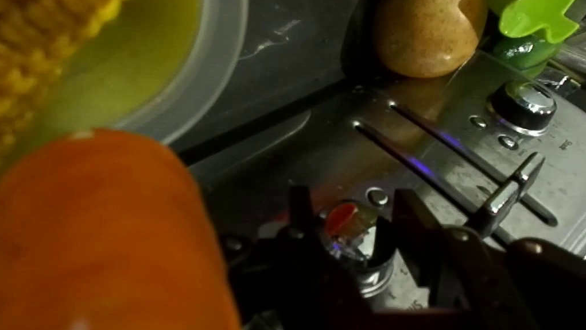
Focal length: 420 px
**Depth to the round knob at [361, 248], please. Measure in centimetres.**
16.0 cm

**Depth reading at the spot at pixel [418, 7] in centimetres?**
22.9 cm

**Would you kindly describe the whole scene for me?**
This is a close, tilted view of a shiny metal surface with dark gripper parts at the bottom. A large, blurry orange object fills the lower left, with a pale-rimmed round container and something bumpy and yellow above it. Towards the right are a rounded tan object, something bright green, a round knob and long, thin metal bars.

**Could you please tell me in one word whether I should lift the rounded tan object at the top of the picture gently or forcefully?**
Gently

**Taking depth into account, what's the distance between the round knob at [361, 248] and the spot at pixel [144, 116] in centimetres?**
9.4 cm

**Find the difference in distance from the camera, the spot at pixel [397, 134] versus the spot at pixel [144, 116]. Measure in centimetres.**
11.6 cm

